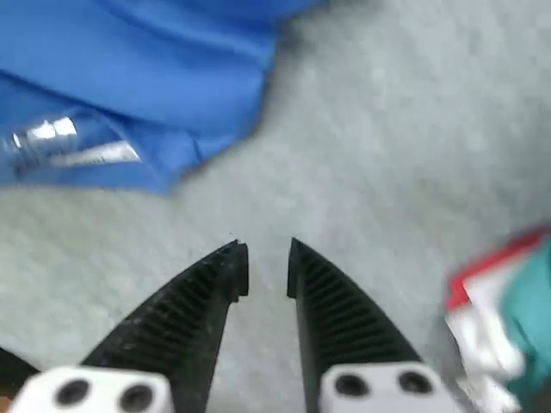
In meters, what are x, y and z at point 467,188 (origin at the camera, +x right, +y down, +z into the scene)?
(0.089, -0.006, 0.178)

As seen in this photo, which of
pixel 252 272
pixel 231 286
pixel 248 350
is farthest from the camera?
pixel 248 350

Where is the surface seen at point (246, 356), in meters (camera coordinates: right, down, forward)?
(-0.015, 0.095, 0.239)

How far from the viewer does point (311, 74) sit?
15.8cm

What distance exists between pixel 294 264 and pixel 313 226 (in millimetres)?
67

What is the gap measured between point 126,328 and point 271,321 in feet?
0.468

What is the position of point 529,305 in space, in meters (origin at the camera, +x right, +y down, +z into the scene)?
(0.100, 0.040, 0.151)

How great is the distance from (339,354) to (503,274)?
0.127 metres

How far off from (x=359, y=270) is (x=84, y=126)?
14.8 centimetres

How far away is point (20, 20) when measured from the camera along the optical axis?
15.3 cm

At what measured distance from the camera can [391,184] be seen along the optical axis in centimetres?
17.9

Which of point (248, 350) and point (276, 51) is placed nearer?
point (276, 51)

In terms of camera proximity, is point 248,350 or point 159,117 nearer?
point 159,117

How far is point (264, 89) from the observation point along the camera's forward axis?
16.2 cm

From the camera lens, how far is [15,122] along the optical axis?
17.3 cm

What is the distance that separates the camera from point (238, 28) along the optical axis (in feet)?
0.492

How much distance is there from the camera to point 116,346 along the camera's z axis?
86 millimetres

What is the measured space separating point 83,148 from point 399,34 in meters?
0.142

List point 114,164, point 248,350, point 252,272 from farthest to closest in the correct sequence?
point 248,350 > point 252,272 > point 114,164

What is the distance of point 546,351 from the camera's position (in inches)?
5.81

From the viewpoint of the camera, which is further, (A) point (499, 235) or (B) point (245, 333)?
(B) point (245, 333)

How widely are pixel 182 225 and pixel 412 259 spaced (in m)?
0.117

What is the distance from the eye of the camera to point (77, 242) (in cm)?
20.4
